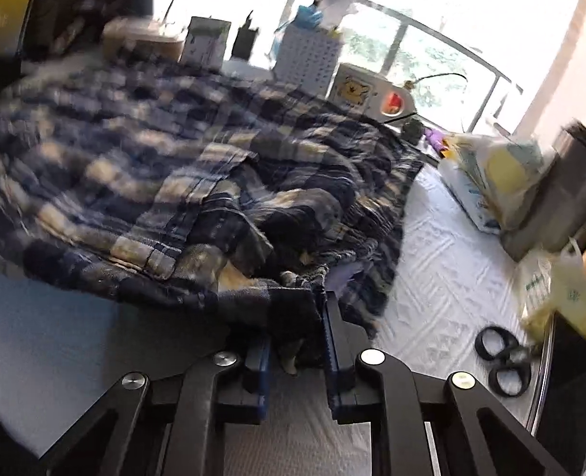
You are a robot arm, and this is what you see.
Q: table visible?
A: yes
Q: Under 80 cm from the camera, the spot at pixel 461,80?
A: no
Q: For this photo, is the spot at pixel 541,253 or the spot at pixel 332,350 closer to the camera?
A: It looks like the spot at pixel 332,350 is nearer.
